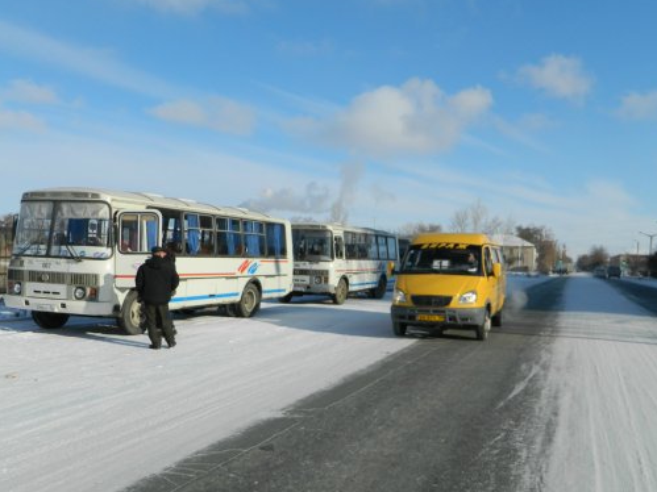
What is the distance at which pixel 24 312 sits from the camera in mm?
15285

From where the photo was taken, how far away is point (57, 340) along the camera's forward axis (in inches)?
429

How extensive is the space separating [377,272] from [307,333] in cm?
1276

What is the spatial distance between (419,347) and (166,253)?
16.0 ft

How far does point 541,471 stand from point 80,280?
9098 mm

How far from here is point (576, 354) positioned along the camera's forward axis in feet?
33.1

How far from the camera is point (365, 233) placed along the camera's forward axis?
2413cm

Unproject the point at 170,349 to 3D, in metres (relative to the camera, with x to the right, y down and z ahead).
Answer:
(-2.71, 1.78, 10.15)

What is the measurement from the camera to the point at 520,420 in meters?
5.99

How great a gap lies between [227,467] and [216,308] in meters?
13.2

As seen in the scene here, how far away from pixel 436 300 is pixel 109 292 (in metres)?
6.17

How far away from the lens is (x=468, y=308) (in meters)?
11.0

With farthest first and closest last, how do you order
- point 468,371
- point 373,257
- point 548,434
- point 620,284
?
point 620,284 > point 373,257 > point 468,371 > point 548,434

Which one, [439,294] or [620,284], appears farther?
[620,284]

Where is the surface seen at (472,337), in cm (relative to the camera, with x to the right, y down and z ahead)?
(305, 195, 1226)

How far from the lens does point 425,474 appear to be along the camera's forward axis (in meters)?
4.51

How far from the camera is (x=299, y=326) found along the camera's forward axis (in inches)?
543

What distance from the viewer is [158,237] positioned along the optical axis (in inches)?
485

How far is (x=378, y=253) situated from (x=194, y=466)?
21.3 meters

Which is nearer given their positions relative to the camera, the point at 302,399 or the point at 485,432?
the point at 485,432

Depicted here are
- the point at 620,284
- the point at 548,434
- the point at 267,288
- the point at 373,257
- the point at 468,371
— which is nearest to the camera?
the point at 548,434

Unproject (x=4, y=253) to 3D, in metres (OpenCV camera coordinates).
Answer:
(-9.07, 0.22, 16.86)

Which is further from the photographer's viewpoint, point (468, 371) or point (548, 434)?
point (468, 371)
